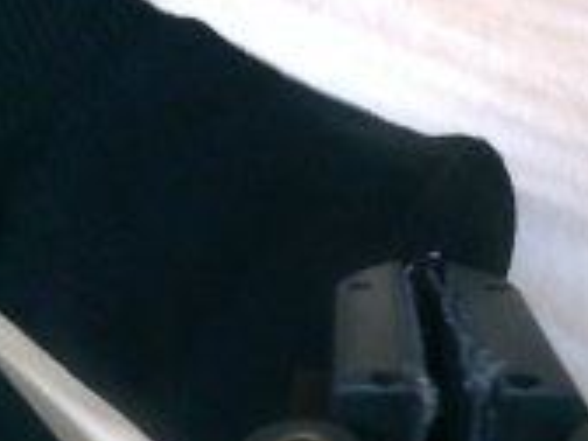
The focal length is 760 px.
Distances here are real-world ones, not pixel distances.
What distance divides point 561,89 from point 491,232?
42mm

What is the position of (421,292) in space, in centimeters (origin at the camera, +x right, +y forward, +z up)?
(2.0, 11.4, -1.1)

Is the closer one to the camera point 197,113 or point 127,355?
point 127,355

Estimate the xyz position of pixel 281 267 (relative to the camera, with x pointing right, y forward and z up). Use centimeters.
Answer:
(-0.2, 16.2, -1.0)

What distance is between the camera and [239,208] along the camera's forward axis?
0.17 metres

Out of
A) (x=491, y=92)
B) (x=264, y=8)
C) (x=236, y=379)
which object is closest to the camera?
(x=236, y=379)

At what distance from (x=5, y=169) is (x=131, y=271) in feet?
0.14

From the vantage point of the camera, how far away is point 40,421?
15.8 centimetres

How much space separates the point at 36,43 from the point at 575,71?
0.13 meters

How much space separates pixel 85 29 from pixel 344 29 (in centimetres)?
6.6

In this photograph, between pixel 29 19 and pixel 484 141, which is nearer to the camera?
pixel 484 141

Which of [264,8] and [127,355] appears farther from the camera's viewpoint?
[264,8]

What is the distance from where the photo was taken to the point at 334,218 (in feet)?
0.53

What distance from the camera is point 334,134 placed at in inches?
6.75

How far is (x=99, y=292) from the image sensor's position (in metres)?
0.17

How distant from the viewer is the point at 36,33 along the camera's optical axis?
0.663 ft

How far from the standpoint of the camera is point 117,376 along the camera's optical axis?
15.9 centimetres

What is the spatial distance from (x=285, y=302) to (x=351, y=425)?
0.08 m

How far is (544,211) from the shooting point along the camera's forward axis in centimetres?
15.9

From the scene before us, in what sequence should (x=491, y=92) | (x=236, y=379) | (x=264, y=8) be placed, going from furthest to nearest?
(x=264, y=8) > (x=491, y=92) > (x=236, y=379)

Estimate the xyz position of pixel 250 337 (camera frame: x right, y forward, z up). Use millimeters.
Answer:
(-9, 156, -24)

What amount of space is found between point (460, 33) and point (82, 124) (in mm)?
92

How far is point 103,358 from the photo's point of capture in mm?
161
